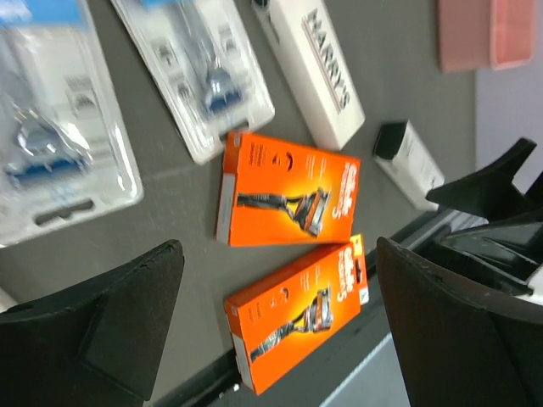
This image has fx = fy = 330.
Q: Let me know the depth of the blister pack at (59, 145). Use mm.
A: 206 millimeters
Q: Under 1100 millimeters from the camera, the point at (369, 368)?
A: yes
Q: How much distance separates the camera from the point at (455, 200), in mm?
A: 395 millimeters
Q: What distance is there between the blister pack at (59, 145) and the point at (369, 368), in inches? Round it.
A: 20 inches
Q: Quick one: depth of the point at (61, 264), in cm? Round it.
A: 22 centimeters
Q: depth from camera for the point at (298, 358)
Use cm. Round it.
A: 36 centimeters
